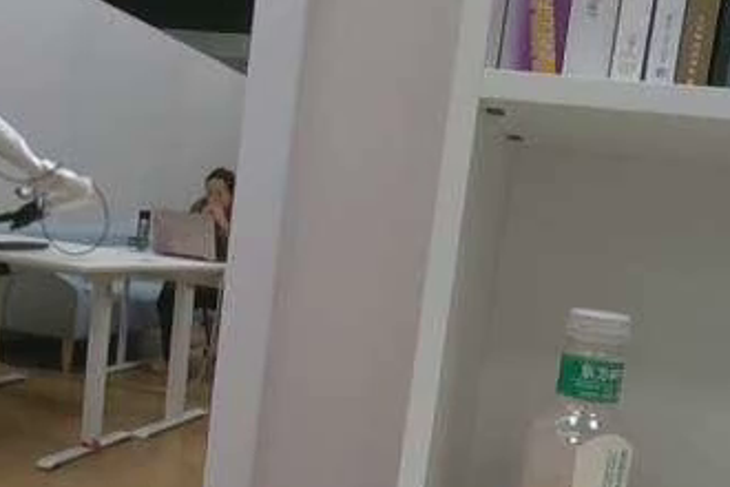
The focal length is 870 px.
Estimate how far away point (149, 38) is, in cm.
584.1
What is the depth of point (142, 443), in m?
3.552
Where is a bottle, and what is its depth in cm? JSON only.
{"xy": [576, 452], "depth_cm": 55.2}
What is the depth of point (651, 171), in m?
0.741
